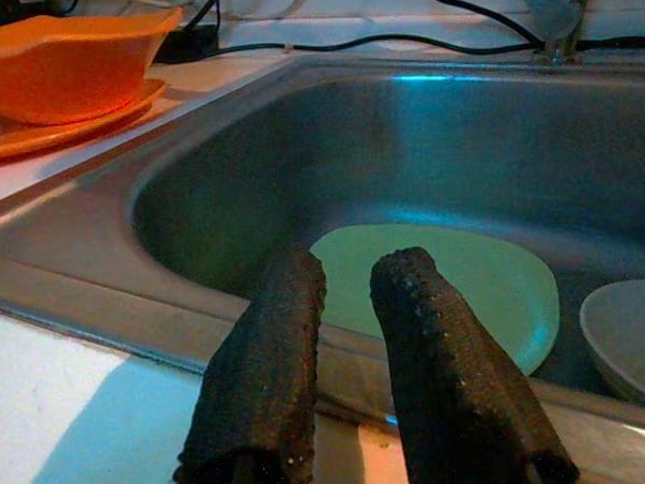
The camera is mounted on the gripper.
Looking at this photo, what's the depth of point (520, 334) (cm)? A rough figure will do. I'd estimate 33cm.
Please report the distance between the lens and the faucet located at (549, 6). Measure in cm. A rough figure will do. Roughly 36cm from the viewpoint.
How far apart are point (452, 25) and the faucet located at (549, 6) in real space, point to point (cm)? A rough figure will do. The distance is about 12cm.
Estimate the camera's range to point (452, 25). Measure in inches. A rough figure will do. I'd say 18in.
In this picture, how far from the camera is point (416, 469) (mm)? Approximately 71mm.
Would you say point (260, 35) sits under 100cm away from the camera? yes
